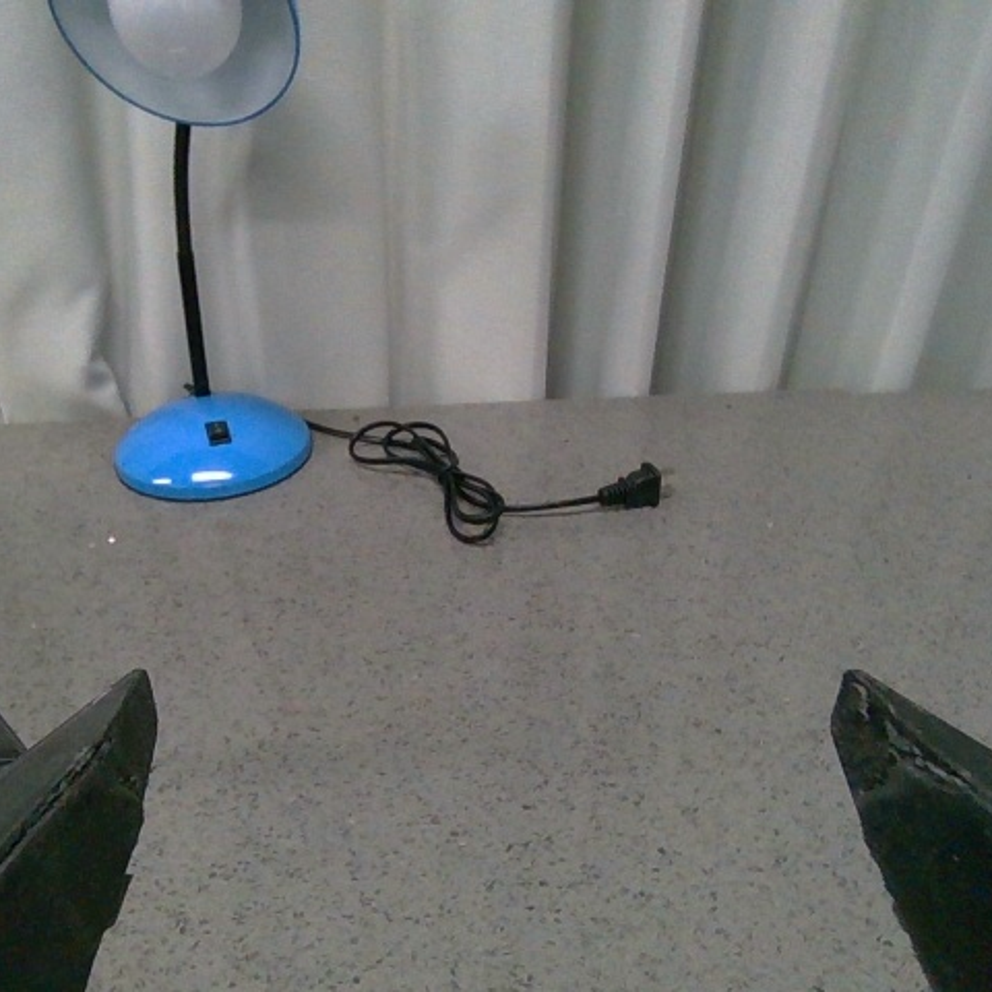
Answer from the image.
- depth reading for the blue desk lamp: 15.6 inches.
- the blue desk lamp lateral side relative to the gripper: Left.
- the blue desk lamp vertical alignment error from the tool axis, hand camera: 2.3 inches up.
